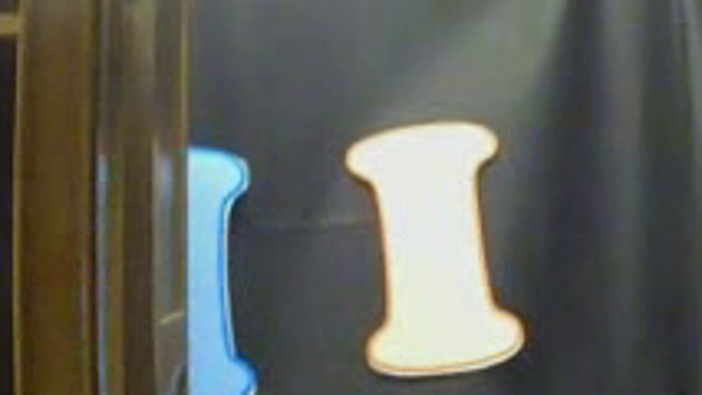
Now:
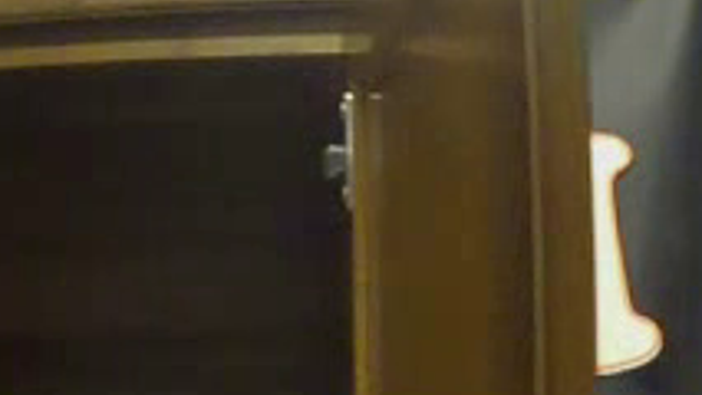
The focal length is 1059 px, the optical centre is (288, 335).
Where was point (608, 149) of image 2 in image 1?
[467, 139]
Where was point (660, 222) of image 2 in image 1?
[527, 216]
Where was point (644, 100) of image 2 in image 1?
[514, 90]
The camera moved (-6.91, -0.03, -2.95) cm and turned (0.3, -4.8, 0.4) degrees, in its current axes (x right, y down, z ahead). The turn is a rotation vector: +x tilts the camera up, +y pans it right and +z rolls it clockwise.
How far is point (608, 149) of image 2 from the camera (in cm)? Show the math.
In image 1: (467, 139)
Lens distortion: too large to triangulate
Estimated depth ~ 123.3 cm
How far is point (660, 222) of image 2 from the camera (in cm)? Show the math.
In image 1: (527, 216)
Lens distortion: too large to triangulate
Estimated depth ~ 123.1 cm
